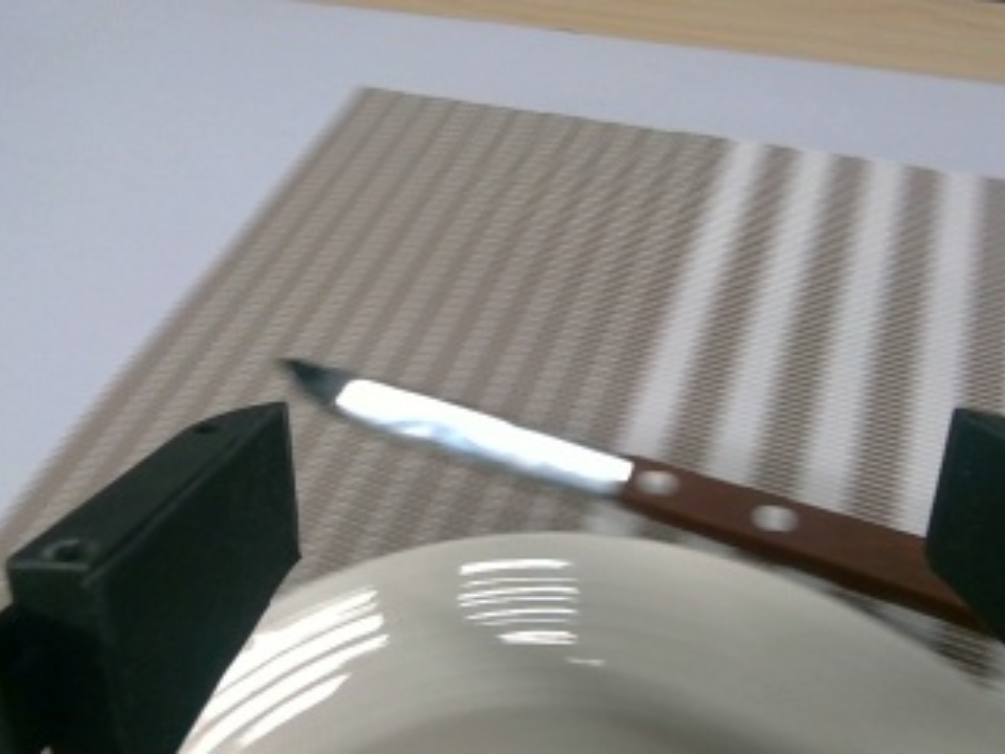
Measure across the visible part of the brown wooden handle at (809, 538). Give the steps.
Physical size ≈ 1.4 cm
Opposite edges: (799, 570), (819, 510)
Apparent size = √((819 - 799)² + (570 - 510)²) = 63 px
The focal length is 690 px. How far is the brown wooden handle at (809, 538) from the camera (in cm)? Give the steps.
Depth = focal length · physical size / apparent size = 690 · 1.4 / 63 = 15.3 cm
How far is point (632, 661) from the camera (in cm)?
13.1
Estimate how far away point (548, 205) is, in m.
0.229
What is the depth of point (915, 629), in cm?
14.6
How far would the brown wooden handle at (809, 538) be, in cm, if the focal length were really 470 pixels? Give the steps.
Depth = focal length · physical size / apparent size = 470 · 1.4 / 63 = 10.4 cm
